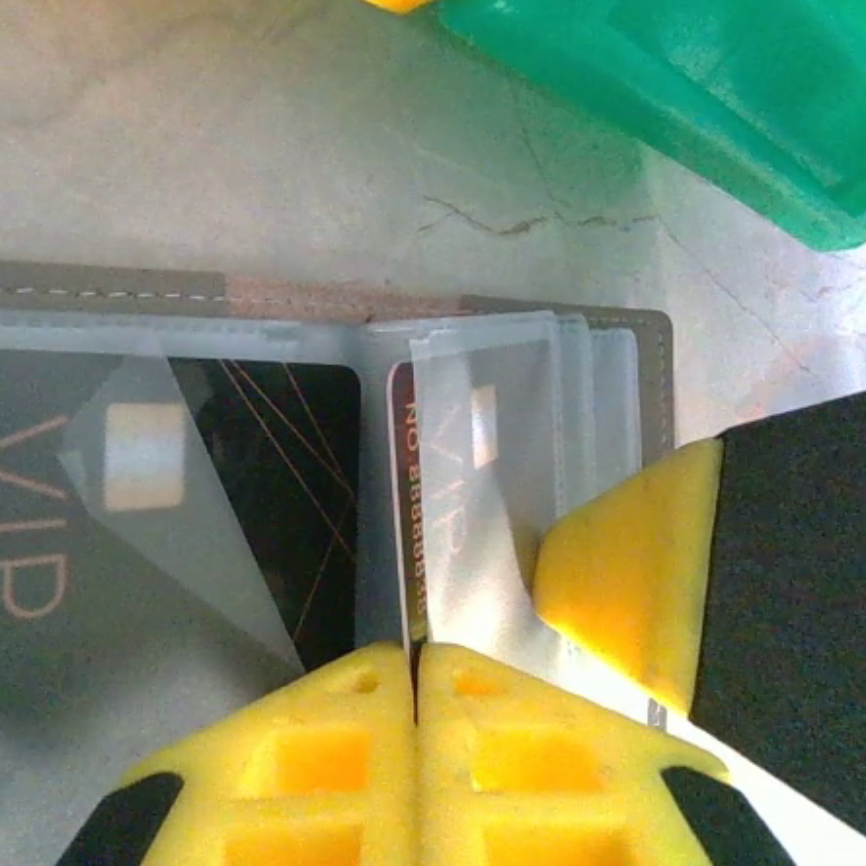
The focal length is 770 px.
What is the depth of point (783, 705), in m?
0.08
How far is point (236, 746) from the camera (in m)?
0.07
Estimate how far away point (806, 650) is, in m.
0.08
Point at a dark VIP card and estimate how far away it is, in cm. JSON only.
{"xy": [45, 611], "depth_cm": 7.3}
